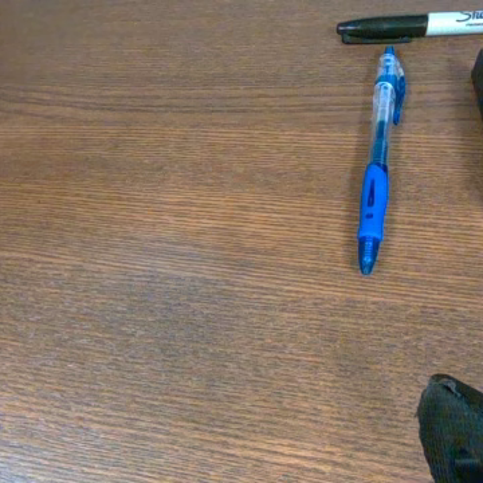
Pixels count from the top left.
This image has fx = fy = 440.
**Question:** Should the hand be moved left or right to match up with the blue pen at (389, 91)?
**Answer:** Right.

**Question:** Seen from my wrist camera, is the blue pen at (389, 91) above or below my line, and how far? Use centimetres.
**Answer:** 4.3 cm up.

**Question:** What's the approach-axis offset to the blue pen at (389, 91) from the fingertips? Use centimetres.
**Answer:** 17.4 cm.

